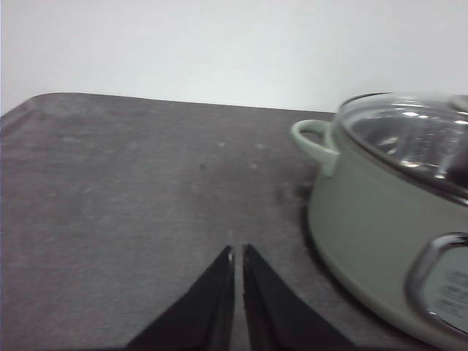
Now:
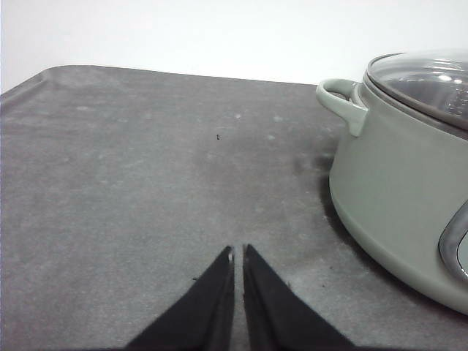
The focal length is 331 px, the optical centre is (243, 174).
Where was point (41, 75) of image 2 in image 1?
[26, 104]
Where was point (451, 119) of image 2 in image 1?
[409, 170]
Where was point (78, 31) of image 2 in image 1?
[64, 61]
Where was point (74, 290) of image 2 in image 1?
[63, 332]
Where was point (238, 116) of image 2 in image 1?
[221, 144]
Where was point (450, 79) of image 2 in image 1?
[415, 114]
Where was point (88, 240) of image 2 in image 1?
[76, 280]
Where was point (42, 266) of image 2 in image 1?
[32, 307]
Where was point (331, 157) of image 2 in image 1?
[310, 188]
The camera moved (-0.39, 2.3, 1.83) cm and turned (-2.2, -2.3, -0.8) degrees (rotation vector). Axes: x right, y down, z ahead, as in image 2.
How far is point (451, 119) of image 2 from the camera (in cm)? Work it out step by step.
In image 1: (409, 170)
Lens distortion: small
Corrected for the turn = (409, 170) rotated by (2.2, 2.3, 0.8) degrees = (426, 160)
Disparity in y = 160 - 119 = 41 px
Pixels from centre = 160 - 174 = -14 px
Depth = (focal length * move down - pixels from centre * move ahead) / disparity = (331 * 2.3 - (-14) * 1.83) / 41 = (761.3 - (-25.62)) / 41 = 786.92 / 41 = 19.2 cm
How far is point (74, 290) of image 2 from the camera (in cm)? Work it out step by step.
In image 1: (63, 332)
Lens distortion: small
Corrected for the turn = (63, 332) rotated by (2.2, 2.3, 0.8) degrees = (81, 311)
Disparity in y = 311 - 290 = 21 px
Pixels from centre = 311 - 174 = 137 px
Depth = (focal length * move down - pixels from centre * move ahead) / disparity = (331 * 2.3 - 137 * 1.83) / 21 = (761.3 - 250.71) / 21 = 510.59 / 21 = 24.3 cm
